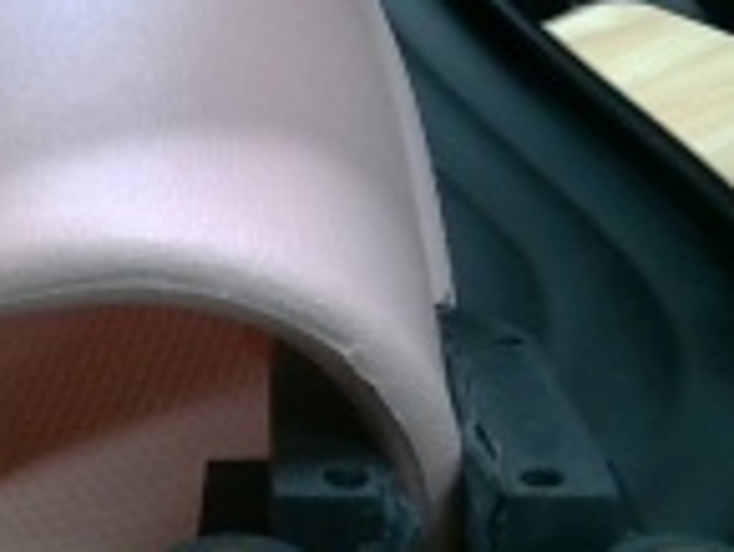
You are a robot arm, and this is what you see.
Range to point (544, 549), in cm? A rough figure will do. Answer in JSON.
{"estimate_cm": 8}
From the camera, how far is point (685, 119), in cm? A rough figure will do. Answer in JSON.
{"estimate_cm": 53}
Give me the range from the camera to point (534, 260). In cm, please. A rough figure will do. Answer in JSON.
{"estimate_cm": 24}
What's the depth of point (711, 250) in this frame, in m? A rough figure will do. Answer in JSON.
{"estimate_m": 0.25}
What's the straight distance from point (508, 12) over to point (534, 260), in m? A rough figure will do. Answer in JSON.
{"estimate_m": 0.06}
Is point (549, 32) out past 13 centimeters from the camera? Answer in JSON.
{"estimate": true}
